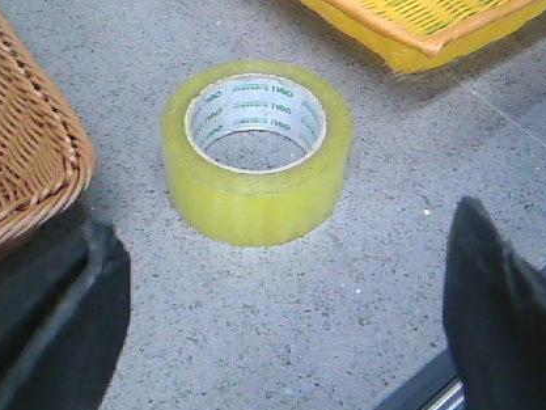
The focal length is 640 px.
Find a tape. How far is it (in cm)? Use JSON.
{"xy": [238, 206], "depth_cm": 34.2}
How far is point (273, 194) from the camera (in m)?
0.337
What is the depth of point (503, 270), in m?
0.093
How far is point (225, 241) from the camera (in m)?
0.369
